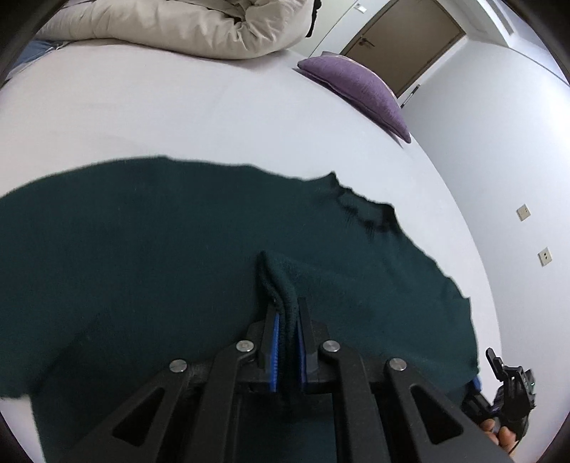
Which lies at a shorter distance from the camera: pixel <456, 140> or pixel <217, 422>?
Pixel <217, 422>
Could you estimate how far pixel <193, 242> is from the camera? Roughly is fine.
12 cm
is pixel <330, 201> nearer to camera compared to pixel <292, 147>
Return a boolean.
True
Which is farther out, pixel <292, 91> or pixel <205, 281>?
Pixel <292, 91>
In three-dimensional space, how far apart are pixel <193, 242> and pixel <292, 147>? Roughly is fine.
17 cm
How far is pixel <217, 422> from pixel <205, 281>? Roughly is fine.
8 cm
